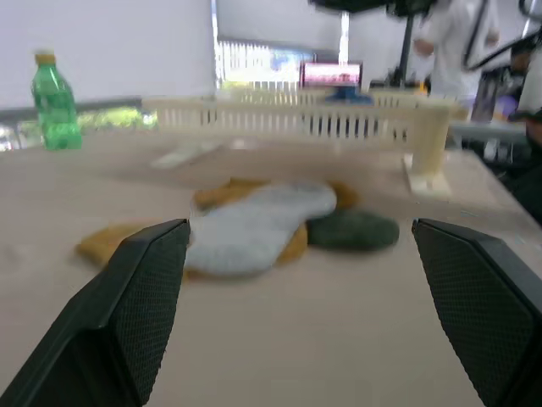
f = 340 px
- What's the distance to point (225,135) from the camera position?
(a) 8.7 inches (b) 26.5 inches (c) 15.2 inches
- c
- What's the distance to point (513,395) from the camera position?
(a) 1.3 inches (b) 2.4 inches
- b
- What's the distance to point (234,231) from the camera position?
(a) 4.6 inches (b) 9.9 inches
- b
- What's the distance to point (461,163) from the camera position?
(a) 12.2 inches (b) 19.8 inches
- b
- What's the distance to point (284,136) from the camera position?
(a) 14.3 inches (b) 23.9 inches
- a
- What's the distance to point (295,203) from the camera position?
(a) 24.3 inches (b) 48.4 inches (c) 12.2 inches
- c
